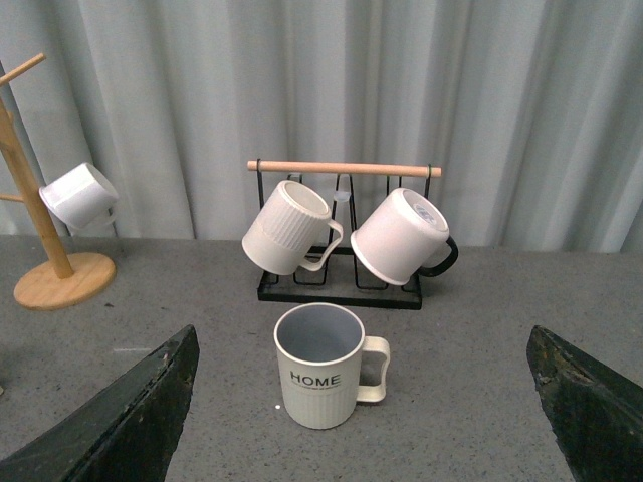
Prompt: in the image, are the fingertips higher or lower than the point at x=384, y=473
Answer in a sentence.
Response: In the image, the fingertips appear higher than the point at x=384, y=473.

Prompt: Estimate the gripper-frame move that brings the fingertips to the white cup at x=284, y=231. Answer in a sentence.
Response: In the end effector's own frame, reaching the white cup at x=284, y=231 takes a move of 54 mm left, 156 mm down and 349 mm forward.

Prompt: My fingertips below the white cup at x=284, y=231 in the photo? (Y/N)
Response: Y.

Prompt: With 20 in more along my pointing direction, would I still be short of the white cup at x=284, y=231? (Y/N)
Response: N

